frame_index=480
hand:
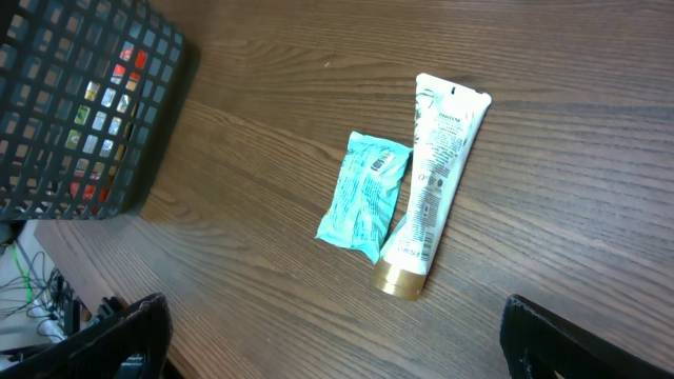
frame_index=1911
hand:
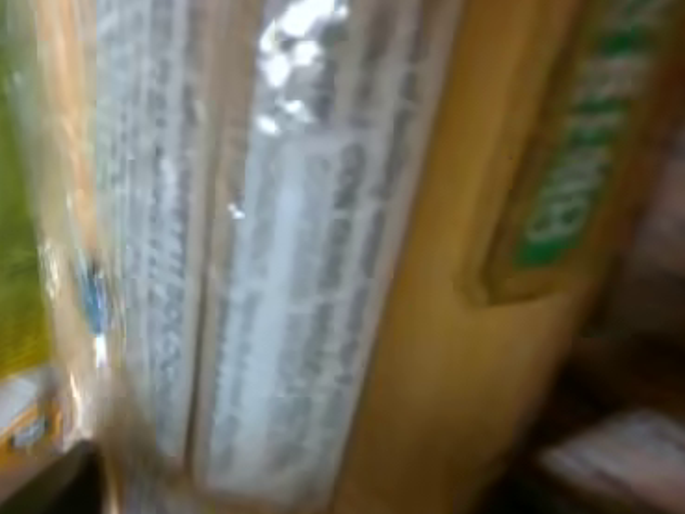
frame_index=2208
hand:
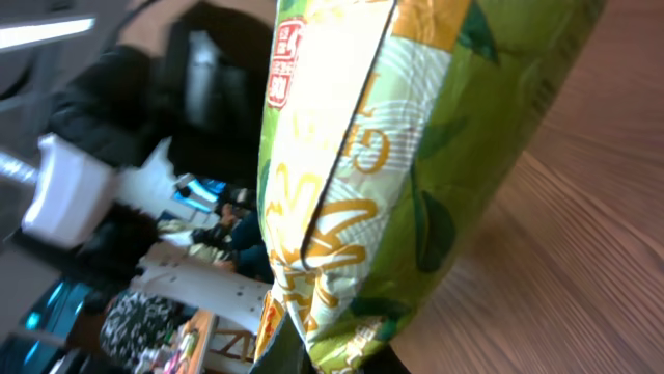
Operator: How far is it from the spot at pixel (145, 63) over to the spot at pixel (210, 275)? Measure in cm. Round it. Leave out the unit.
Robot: 29
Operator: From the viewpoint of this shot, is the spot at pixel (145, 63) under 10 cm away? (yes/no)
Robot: No.
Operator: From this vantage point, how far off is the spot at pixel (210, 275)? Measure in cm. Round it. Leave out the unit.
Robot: 45
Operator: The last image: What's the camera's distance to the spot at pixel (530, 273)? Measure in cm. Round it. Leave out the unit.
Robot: 37
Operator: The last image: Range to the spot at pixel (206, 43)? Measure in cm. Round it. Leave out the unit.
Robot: 19
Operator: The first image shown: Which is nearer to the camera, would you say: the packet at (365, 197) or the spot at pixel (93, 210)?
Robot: packet at (365, 197)
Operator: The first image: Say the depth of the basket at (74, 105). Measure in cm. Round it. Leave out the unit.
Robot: 45
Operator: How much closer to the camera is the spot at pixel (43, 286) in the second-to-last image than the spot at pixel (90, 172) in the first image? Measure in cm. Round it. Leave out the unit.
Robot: 38
